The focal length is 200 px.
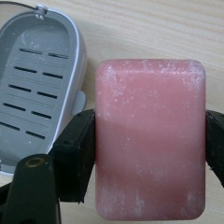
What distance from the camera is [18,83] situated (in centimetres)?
17.9

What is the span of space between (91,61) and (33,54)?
0.178 feet

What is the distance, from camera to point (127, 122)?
3.15 inches

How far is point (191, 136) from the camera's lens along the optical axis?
78 mm

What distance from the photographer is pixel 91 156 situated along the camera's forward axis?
8.1cm

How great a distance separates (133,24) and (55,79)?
0.321 ft

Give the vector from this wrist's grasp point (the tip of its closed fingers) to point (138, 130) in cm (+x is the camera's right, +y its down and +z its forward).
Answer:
(-0.9, 0.1, -3.1)

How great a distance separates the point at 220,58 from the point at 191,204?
0.17 meters

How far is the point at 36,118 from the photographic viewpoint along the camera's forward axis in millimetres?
171

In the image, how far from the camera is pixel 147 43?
201 millimetres

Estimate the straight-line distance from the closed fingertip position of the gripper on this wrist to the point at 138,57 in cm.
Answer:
10.9

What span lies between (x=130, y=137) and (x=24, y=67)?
13.6 cm

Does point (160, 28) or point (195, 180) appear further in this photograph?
point (160, 28)

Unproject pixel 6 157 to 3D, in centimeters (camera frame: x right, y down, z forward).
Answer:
(-8.5, 3.7, 17.2)

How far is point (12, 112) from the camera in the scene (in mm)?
178

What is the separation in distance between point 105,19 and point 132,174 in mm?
173

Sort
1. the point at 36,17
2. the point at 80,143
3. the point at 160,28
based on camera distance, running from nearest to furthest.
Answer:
1. the point at 80,143
2. the point at 36,17
3. the point at 160,28

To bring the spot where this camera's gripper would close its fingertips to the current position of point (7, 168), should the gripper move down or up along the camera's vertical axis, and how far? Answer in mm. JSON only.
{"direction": "down", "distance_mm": 37}

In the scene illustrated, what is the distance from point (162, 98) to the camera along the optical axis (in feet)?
0.26

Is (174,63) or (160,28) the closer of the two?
(174,63)

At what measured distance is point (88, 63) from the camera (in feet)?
0.67

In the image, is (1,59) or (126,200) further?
(1,59)

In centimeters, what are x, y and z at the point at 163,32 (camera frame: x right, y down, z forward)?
(5.2, -8.0, 20.0)

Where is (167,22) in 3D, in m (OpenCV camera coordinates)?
(0.056, -0.090, 0.200)

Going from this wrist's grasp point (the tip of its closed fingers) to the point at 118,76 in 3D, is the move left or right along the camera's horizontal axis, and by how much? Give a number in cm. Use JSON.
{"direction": "left", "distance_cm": 1.7}

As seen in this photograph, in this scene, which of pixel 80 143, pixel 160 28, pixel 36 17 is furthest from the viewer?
pixel 160 28

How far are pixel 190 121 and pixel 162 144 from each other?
0.01 meters
